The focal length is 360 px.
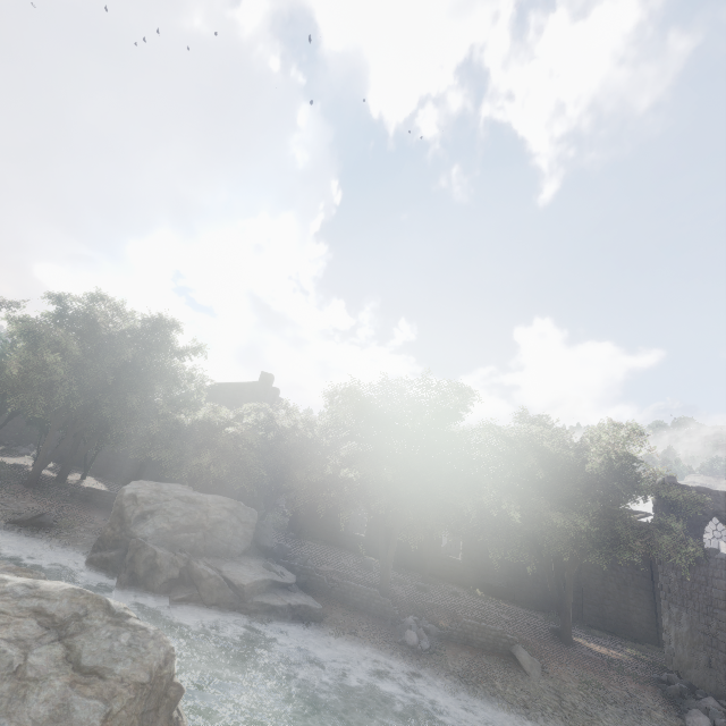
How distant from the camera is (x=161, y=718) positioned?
651cm

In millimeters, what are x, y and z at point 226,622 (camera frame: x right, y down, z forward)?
(-5148, 9763, 13672)

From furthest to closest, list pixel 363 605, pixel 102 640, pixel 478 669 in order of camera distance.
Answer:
pixel 363 605 → pixel 478 669 → pixel 102 640

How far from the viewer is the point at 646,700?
1500cm

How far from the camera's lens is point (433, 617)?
17.7m

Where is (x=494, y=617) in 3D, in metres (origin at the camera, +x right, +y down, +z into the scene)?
(7.15, 13.90, 19.81)

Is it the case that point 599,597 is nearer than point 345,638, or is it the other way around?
point 345,638

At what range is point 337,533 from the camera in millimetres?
32625

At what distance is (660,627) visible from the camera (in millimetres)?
26031

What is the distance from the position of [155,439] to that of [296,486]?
12315mm

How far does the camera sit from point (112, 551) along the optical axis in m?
14.2

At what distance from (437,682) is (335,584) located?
5.98 metres

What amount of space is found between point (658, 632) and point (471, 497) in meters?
22.9

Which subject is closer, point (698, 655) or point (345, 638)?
point (345, 638)

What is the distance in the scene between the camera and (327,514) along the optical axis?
109 ft

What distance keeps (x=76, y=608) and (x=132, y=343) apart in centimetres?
2039

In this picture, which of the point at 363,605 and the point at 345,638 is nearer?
the point at 345,638

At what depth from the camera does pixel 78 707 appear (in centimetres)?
586

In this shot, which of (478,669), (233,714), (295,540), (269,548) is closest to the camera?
(233,714)

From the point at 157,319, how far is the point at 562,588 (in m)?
33.4

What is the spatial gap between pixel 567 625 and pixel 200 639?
58.0ft

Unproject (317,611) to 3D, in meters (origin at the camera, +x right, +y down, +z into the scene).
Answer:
(-1.93, 10.46, 15.24)

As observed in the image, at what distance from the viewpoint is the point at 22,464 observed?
85.4 ft
